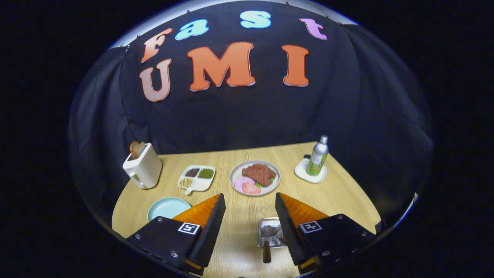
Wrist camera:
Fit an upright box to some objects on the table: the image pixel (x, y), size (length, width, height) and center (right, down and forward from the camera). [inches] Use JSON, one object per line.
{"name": "white divided dish", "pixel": [199, 184], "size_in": [6.7, 4.4, 0.7], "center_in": [-8.2, 8.5, 19.3]}

